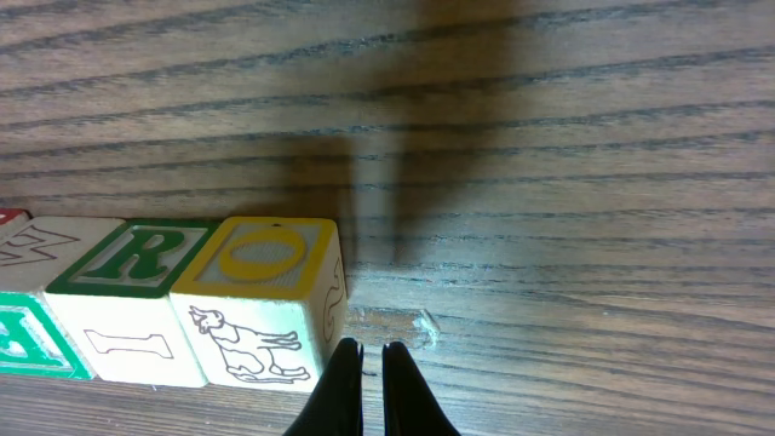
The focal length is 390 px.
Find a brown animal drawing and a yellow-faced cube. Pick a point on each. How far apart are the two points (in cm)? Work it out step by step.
Brown animal drawing: pixel (246, 344), depth ≈ 8.7 cm
Yellow-faced cube: pixel (259, 294), depth ≈ 8.1 cm
Difference in the image plane ≈ 1.3 cm
Depth difference = 8.7 − 8.1 = 0.6 cm
Distance = √(difference in the image plane² + depth difference²) = √(1.3² + 0.6²) = 1.4 cm
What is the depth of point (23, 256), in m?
0.096
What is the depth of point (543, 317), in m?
0.111
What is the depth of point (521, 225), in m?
0.096
